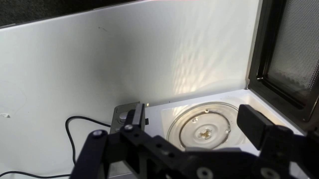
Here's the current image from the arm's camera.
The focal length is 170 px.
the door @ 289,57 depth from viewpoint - 39.9 cm
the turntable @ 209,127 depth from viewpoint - 56.5 cm
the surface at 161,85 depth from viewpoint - 52.4 cm
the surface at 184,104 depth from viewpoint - 52.8 cm
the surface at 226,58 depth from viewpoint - 50.4 cm
